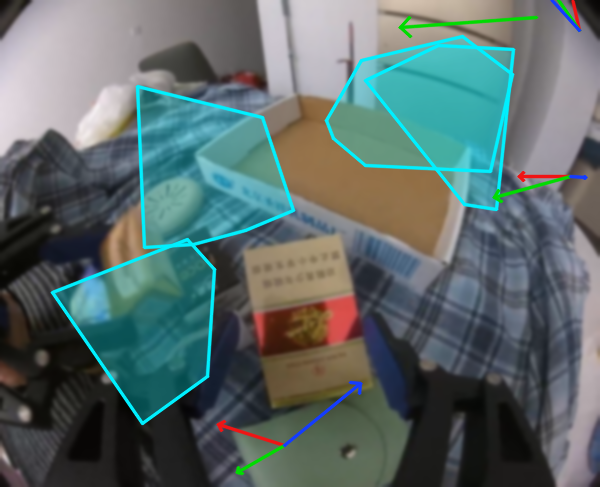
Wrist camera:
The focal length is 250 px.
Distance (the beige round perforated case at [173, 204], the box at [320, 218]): 15 cm
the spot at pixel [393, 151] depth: 27 cm
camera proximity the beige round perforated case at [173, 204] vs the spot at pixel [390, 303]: the spot at pixel [390, 303]
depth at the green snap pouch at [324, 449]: 10 cm
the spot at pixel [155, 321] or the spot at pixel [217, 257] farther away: the spot at pixel [217, 257]
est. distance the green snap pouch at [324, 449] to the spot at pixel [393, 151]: 30 cm
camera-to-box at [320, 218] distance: 18 cm
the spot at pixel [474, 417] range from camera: 5 cm
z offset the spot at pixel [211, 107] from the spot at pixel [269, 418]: 24 cm
